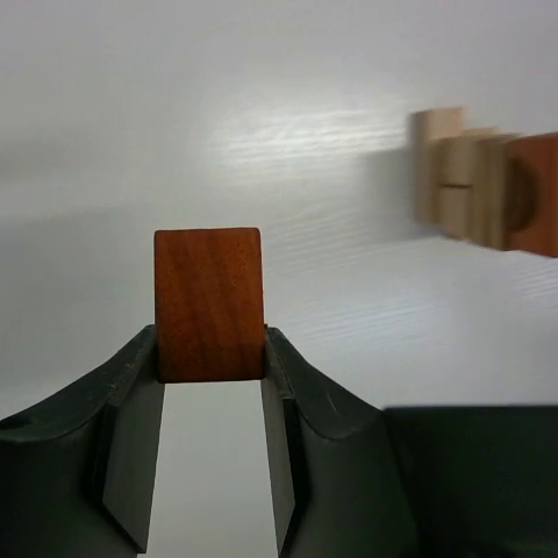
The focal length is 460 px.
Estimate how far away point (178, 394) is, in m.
0.32
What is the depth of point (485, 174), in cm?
26.6
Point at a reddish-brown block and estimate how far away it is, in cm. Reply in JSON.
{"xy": [207, 267], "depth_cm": 13.0}
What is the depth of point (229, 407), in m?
0.33
